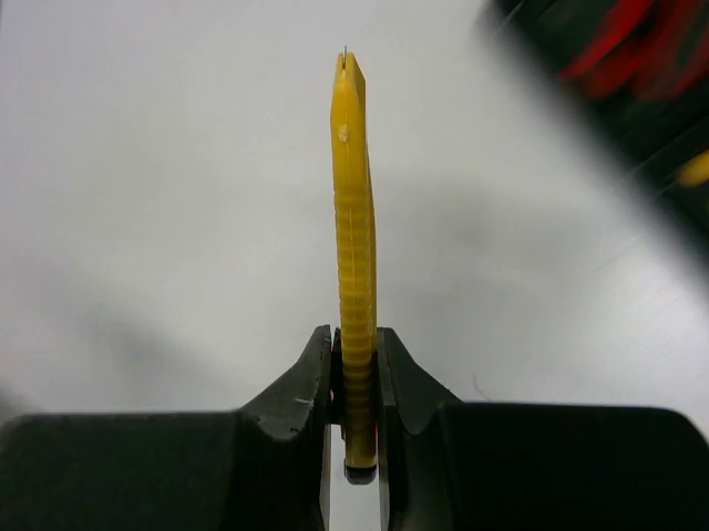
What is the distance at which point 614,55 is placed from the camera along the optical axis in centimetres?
21.0

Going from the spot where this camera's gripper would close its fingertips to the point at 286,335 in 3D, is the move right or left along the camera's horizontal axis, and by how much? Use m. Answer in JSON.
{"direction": "left", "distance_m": 0.055}

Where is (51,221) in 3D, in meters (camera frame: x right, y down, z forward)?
(-0.336, -0.051, 0.469)

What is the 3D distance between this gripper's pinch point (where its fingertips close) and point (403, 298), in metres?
0.152

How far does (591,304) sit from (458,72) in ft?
0.543

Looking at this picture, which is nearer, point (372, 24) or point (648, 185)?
point (648, 185)

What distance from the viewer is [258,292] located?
13.74 inches

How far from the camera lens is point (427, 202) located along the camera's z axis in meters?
0.289

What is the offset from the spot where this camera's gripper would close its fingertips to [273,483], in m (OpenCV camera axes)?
(-0.009, 0.003, -0.096)

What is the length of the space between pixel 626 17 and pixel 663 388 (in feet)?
0.625

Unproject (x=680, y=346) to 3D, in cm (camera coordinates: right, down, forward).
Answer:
(17.1, 4.2, 22.9)

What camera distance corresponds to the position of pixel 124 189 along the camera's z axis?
0.417 meters

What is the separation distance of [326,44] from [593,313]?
0.852ft

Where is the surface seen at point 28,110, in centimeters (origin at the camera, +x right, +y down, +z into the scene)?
(-37.6, -18.0, 48.8)

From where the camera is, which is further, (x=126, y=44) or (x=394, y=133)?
(x=126, y=44)

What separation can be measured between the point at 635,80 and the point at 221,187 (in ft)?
0.970

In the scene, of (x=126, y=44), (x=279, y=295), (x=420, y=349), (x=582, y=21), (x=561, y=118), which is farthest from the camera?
(x=126, y=44)

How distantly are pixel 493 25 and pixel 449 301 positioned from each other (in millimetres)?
175

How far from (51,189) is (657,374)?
569 mm

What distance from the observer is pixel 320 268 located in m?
0.324

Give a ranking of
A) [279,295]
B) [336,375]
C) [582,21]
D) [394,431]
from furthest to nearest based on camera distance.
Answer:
[279,295]
[582,21]
[336,375]
[394,431]

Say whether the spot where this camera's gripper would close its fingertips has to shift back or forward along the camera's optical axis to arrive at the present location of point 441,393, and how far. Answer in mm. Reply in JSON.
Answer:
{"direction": "back", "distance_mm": 59}

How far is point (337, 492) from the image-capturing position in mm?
322

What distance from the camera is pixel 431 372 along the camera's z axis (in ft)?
0.949

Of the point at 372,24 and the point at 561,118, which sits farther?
the point at 372,24

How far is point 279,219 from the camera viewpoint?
33.9cm

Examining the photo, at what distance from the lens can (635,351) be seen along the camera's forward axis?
238 millimetres
